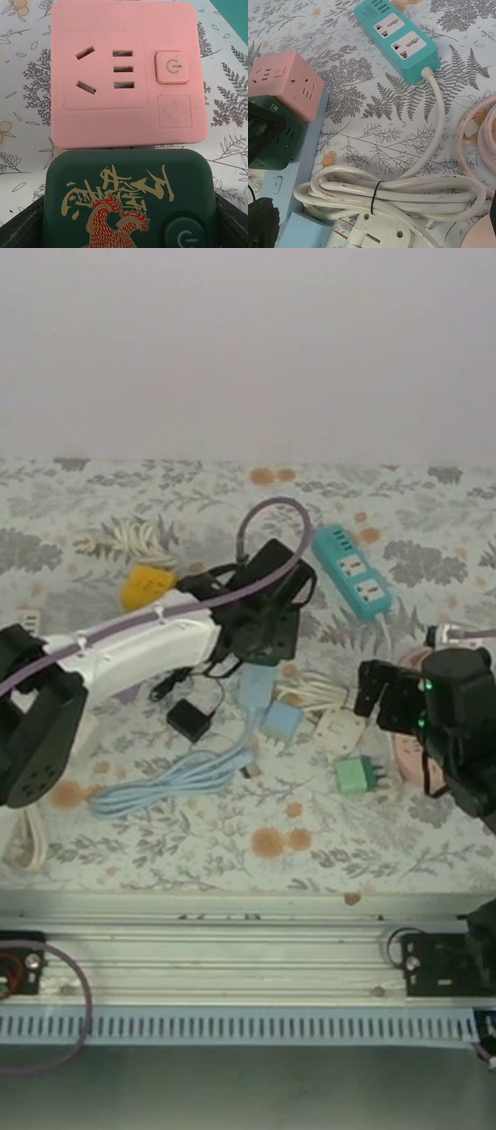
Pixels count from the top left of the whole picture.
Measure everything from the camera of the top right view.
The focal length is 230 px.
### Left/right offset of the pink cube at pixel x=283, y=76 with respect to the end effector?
11.1 centimeters left or so.

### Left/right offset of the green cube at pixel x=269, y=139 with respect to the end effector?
10.7 centimeters left or so.

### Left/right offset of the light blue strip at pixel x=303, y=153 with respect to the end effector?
10.2 centimeters left or so.

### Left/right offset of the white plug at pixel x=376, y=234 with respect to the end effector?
1.2 centimeters left or so.

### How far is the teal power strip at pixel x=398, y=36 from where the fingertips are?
The gap is 24.6 centimeters.

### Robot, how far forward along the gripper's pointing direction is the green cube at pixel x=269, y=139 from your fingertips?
10.8 centimeters from the fingertips.

